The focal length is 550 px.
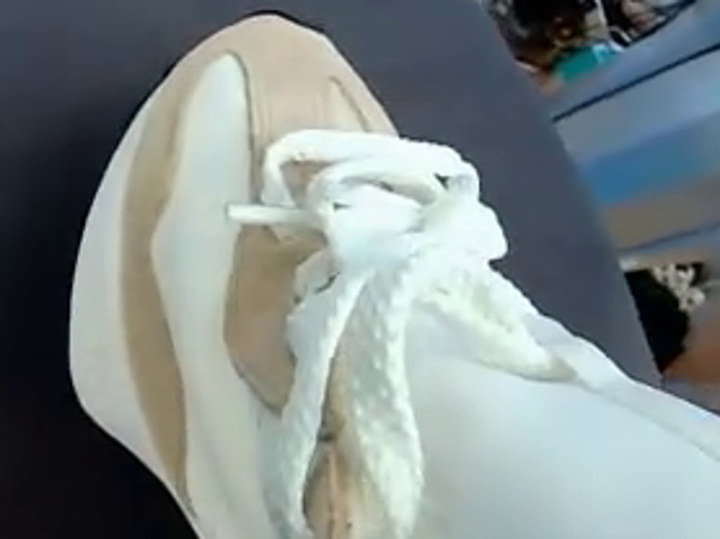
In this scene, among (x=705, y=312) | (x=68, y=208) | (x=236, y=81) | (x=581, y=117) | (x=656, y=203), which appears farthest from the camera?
(x=705, y=312)

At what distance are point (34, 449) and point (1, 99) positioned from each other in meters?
0.171

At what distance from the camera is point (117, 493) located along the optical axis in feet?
0.661

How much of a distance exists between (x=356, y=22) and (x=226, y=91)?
281 mm

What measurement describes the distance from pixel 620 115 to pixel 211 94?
29.03 inches

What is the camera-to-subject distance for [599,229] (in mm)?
461

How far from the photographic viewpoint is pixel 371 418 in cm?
8.0

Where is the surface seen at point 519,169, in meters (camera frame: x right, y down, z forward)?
(0.123, -0.082, 0.413)

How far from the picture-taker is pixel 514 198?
400 mm

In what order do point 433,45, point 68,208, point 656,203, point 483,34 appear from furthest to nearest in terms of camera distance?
point 656,203 > point 483,34 > point 433,45 > point 68,208

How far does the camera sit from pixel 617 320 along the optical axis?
44.3 cm

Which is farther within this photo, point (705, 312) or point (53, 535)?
point (705, 312)

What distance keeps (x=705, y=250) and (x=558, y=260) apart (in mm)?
487

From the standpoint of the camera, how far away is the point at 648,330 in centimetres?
165.3

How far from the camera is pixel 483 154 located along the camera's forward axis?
0.393m

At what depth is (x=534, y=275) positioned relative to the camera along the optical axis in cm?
38.8

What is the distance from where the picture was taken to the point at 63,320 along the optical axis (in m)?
0.211

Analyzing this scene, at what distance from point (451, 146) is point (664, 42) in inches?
20.63

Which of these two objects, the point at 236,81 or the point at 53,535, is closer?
the point at 236,81

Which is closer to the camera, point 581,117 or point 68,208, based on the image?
point 68,208

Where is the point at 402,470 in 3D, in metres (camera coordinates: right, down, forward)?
(0.007, 0.030, 0.078)

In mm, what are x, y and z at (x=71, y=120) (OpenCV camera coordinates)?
(-137, -81, 238)

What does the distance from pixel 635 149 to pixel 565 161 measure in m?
0.302
